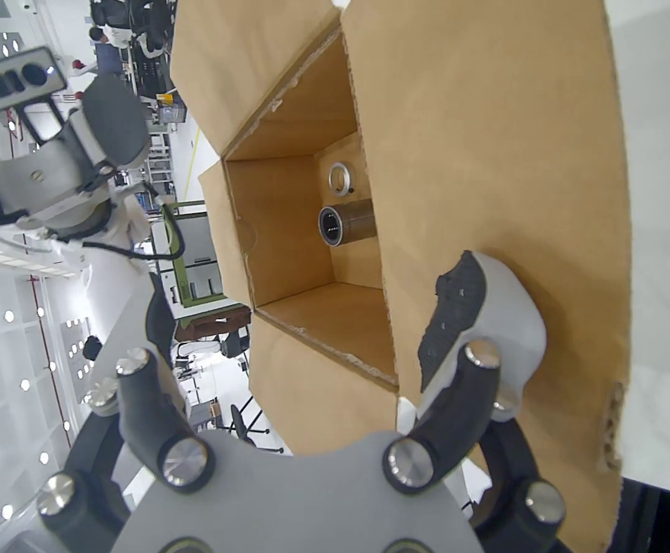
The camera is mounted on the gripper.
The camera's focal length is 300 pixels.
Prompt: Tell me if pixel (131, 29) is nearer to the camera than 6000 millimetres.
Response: yes

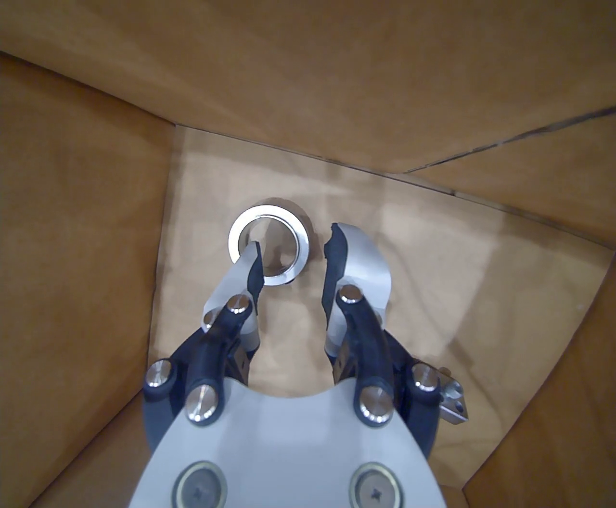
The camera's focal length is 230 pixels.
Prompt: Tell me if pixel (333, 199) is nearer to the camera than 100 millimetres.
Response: no

